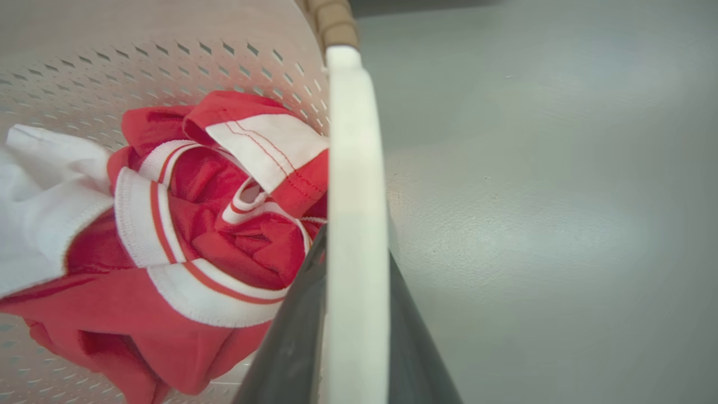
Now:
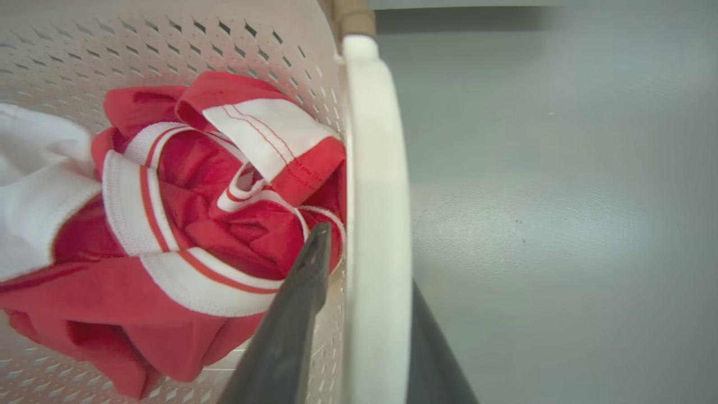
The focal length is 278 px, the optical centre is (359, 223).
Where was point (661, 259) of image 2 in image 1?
[654, 252]
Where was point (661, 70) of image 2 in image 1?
[630, 65]
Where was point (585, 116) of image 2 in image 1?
[559, 116]
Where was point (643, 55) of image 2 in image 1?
[610, 53]
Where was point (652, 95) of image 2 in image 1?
[624, 89]
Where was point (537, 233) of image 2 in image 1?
[522, 235]
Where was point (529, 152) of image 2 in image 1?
[506, 155]
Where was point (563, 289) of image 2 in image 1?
[556, 290]
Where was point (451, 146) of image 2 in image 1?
[429, 156]
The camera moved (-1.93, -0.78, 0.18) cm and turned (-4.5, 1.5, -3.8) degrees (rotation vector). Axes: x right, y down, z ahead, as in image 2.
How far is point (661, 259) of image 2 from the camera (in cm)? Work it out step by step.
Match in image 1: (654, 252)
Lens distortion: too large to triangulate
Depth ~ 20.8 cm
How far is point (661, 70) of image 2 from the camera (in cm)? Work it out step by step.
Match in image 1: (630, 65)
Lens distortion: too large to triangulate
Depth ~ 21.0 cm
